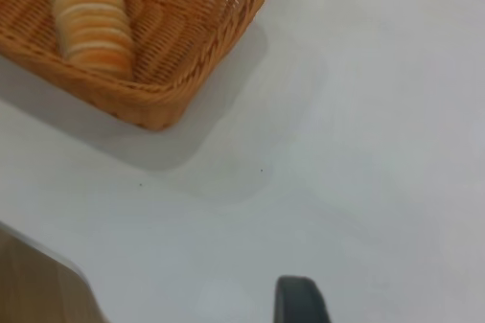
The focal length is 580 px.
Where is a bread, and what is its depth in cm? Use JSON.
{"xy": [92, 22], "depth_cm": 48.7}
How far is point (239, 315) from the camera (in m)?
0.430
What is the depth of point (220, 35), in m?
0.444
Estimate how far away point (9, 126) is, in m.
0.503
